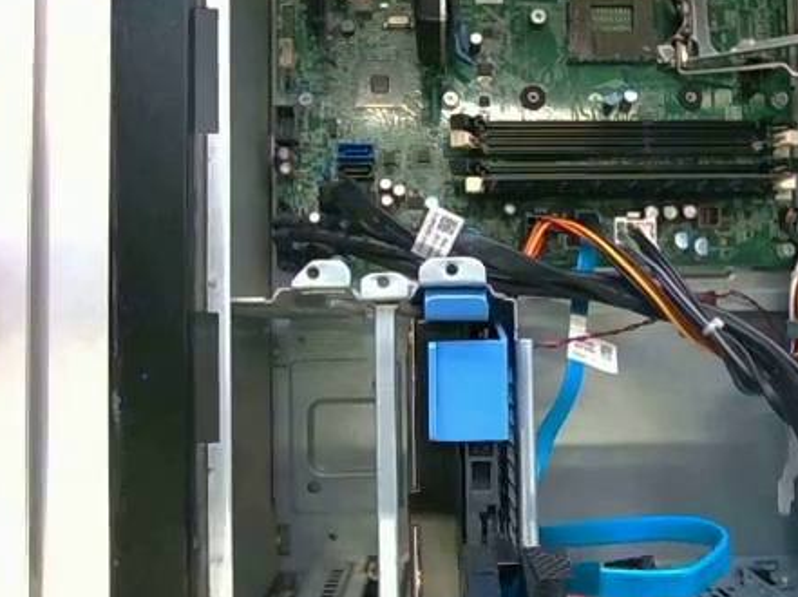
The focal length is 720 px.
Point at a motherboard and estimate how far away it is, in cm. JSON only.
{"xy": [478, 13], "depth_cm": 33.7}
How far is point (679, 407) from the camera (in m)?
0.351
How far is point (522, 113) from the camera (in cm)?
33.5
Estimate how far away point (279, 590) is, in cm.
31.4
